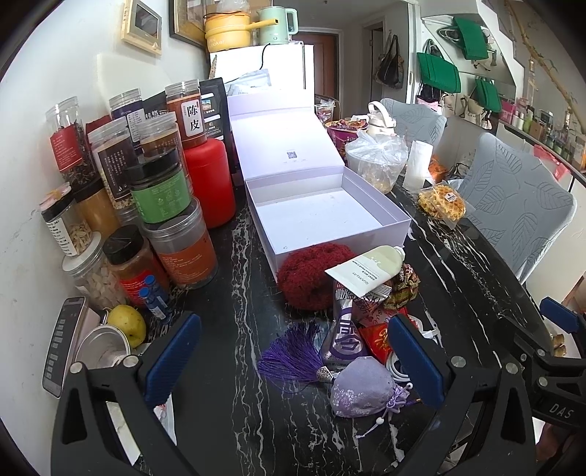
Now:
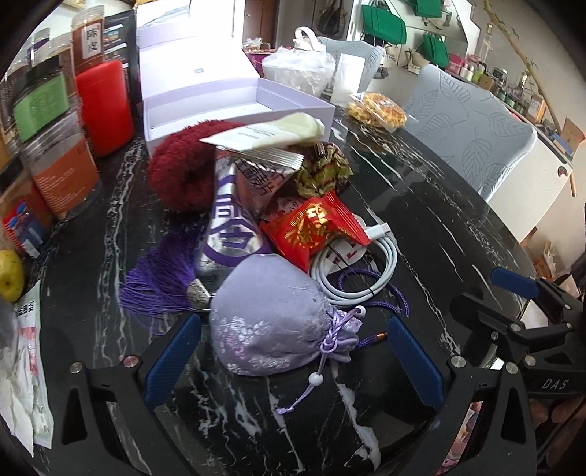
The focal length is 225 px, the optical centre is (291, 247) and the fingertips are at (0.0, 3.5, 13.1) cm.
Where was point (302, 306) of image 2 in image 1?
[383, 386]
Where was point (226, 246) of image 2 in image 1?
[343, 349]
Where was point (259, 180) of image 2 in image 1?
[363, 306]
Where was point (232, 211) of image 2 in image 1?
[350, 330]
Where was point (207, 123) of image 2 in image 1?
[325, 249]
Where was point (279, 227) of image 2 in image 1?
[371, 334]
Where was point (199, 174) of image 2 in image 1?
[319, 289]
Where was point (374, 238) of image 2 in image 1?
[427, 339]
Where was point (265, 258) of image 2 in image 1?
[366, 360]
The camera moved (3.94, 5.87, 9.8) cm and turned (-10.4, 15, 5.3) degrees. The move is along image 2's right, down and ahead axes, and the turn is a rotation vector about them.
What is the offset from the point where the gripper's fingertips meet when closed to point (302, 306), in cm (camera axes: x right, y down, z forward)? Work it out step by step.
In image 1: (383, 386)
Lens distortion: too large to triangulate
Estimated depth ≈ 10.1 cm
Right of the camera = (x − centre x) × depth / focal length = (302 − 291) × 10.1 / 225 = 0.5 cm
Down from the camera = (y − centre y) × depth / focal length = (306 − 247) × 10.1 / 225 = 2.6 cm
Offset = (right, down, depth) − fingertips = (0.5, 2.6, 10.1) − (0.0, 3.5, 13.1) = (0.5, -0.9, -3.0) cm
Between the fingers? maybe
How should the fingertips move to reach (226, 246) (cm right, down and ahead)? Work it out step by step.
In image 1: (343, 349)
Lens distortion: too large to triangulate
Estimated depth ≈ 12.3 cm
Right of the camera ≈ -3.7 cm
Down from the camera ≈ -0.1 cm
Offset = (right, down, depth) − fingertips = (-3.7, -0.1, 12.3) − (0.0, 3.5, 13.1) = (-3.7, -3.6, -0.8) cm
Between the fingers? no
